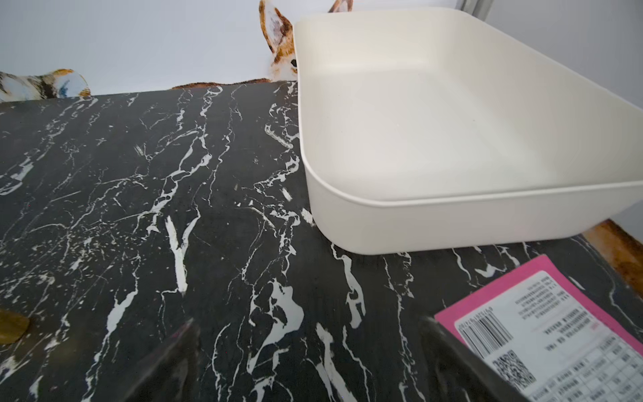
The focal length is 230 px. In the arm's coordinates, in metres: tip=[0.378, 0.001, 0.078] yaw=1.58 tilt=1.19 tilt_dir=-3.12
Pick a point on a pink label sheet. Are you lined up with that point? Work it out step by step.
Pink label sheet: pixel (543, 323)
Where the gripper would land if lowered vertically: (316, 361)
Error right in the image ≈ 0.152 m
Error up in the image ≈ 0.020 m
Image right, in the arm's axes = (cos(yaw), sin(yaw)) = (cos(1.58), sin(1.58)) = (-0.009, 1.000)
Image up, in the arm's axes = (-sin(yaw), cos(yaw)) = (-1.000, -0.009)
Move = error right × image right + error up × image up = 0.152 × (-0.009, 1.000) + 0.020 × (-1.000, -0.009) = (-0.021, 0.152) m
New position = tip + move = (0.378, 0.001) + (-0.021, 0.152) = (0.357, 0.153) m
Length of the move = √((-0.021)² + 0.152²) = 0.153 m
Lined up (within 0.02 m)? 0.153 ≥ 0.02, so no
